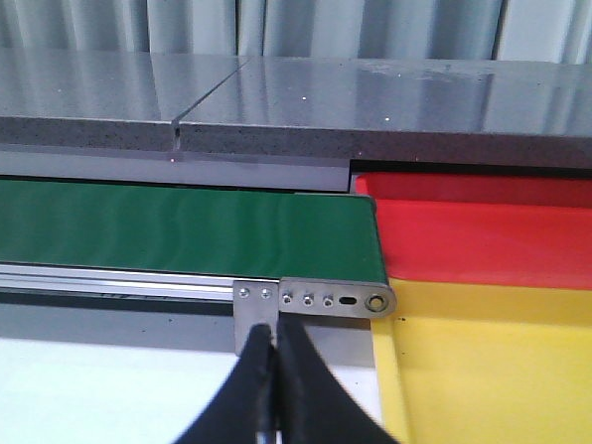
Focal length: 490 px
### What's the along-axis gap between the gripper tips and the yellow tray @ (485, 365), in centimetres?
Looks like 20.6 centimetres.

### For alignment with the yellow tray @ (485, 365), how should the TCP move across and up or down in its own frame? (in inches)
It's 6.0 inches to the right and 5.9 inches down.

